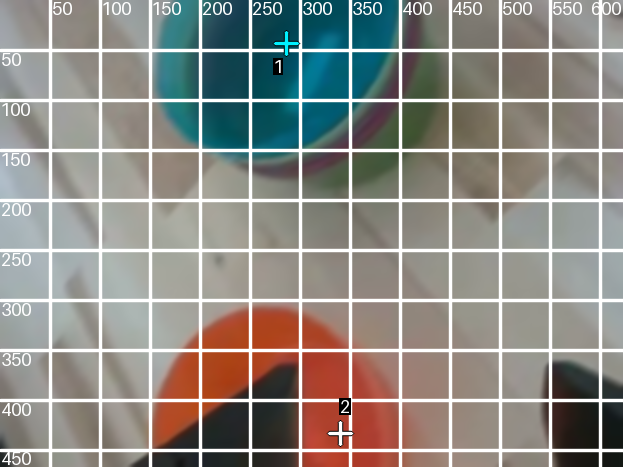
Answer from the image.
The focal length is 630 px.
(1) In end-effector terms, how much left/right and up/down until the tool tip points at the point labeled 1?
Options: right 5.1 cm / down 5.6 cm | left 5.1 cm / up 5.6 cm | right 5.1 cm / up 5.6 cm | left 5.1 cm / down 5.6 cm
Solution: left 5.1 cm / up 5.6 cm
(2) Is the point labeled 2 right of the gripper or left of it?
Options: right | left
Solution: left
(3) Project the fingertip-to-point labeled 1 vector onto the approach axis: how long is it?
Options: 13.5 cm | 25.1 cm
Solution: 25.1 cm
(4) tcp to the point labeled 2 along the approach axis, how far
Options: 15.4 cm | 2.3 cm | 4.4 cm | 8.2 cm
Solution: 15.4 cm
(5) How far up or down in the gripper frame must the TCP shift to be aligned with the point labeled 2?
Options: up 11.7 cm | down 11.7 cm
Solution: down 11.7 cm
